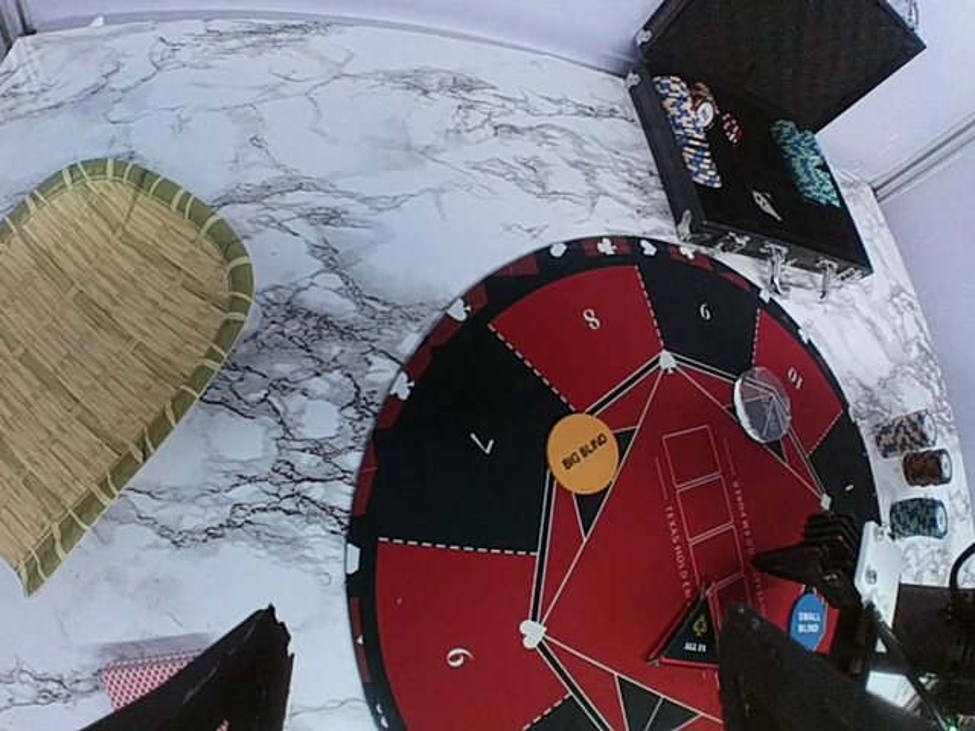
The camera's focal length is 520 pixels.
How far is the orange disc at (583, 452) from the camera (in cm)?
31.2
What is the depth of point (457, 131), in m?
0.355
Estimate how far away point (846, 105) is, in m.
0.479
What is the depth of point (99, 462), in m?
0.189
